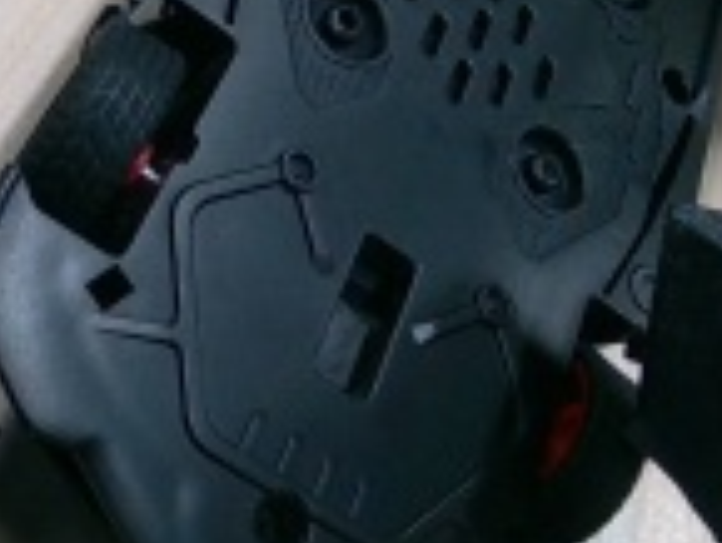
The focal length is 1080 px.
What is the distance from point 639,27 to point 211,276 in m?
0.055

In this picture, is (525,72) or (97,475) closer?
(97,475)

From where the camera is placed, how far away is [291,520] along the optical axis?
85 mm

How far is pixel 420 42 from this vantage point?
10.0cm

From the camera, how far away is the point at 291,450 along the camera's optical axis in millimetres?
84

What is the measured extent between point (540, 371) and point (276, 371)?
2.5 centimetres

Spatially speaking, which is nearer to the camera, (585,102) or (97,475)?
(97,475)

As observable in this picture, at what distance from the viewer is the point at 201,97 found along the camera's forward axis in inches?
3.50

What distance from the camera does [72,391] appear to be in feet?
0.259

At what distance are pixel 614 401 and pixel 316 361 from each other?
0.029m

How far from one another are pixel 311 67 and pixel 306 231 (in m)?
0.015

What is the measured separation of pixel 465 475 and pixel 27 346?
0.037 m

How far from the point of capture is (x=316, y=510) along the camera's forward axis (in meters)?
0.084

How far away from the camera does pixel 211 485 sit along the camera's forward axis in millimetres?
81

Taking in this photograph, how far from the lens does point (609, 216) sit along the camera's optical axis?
0.105m

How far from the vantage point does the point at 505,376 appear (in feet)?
0.314

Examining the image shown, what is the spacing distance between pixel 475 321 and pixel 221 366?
2.4 cm

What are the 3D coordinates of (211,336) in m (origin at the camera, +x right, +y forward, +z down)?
(-0.012, 0.084, 0.005)

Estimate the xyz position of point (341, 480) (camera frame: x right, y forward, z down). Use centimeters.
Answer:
(-0.2, 8.6, 1.6)

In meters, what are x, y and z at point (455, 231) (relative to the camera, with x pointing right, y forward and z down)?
(0.008, 0.096, -0.004)
